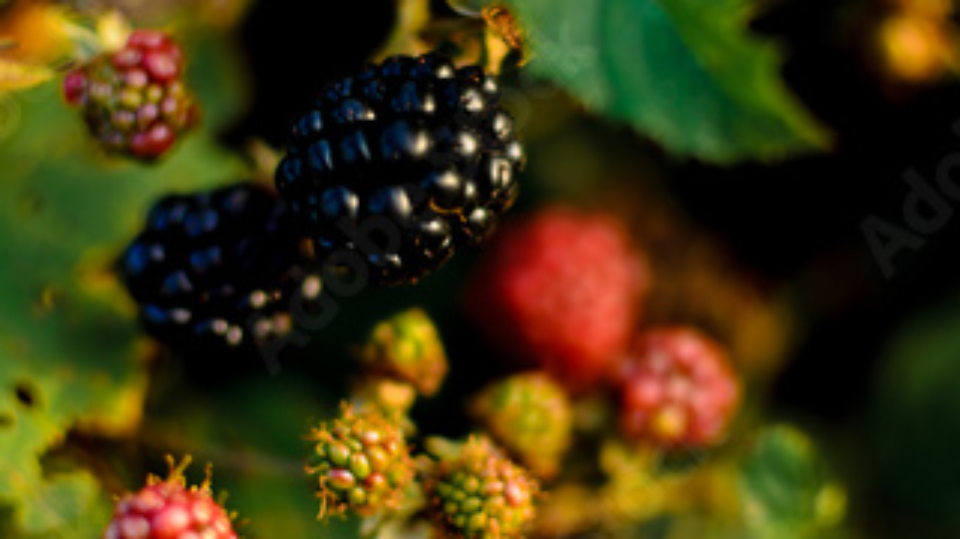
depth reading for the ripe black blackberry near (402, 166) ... 5 in
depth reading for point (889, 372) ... 8 in
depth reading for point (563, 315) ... 7 in
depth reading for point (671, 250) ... 8 in
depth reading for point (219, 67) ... 7 in
